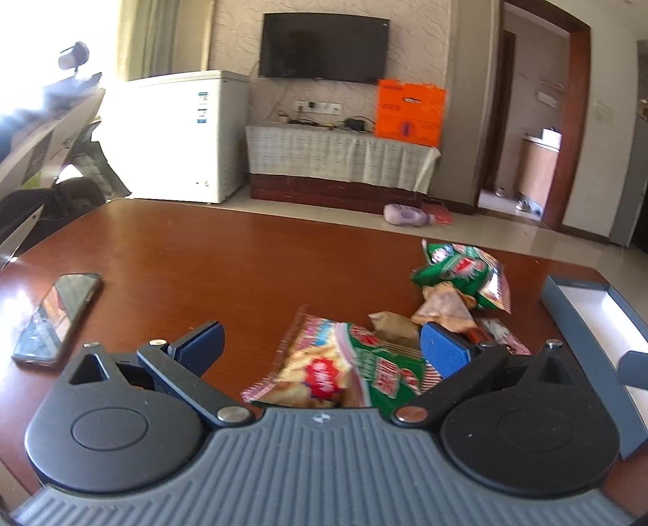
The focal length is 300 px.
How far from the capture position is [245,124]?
6.696ft

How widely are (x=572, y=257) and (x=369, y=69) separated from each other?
2.117 meters

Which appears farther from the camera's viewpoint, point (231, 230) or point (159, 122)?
point (159, 122)

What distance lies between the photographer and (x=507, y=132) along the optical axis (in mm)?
3022

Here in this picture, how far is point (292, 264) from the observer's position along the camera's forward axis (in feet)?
1.426

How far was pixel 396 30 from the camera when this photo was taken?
1748mm

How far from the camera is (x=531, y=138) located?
2800 millimetres

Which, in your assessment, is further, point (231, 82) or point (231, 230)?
point (231, 82)

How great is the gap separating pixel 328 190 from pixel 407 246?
4.981 ft

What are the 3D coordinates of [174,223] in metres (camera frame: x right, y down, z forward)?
(-0.283, -0.053, 0.525)

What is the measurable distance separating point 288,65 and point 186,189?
116.3 centimetres

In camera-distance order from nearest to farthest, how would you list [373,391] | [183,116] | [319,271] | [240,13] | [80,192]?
1. [373,391]
2. [319,271]
3. [80,192]
4. [183,116]
5. [240,13]

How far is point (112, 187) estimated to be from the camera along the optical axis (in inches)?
42.11

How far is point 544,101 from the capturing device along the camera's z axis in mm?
2700

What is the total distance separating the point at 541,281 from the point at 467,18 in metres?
2.245

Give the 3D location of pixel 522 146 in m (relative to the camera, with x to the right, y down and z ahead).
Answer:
(2.506, -1.316, 3.015)

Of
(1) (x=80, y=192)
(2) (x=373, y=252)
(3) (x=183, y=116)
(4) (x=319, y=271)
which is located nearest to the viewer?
(4) (x=319, y=271)

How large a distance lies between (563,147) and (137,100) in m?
3.532

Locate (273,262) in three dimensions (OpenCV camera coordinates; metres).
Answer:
(-0.073, 0.016, 0.436)

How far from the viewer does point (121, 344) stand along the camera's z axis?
9.91 inches

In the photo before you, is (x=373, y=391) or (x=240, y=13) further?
(x=240, y=13)

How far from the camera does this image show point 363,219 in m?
1.901

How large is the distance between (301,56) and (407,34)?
0.816 meters
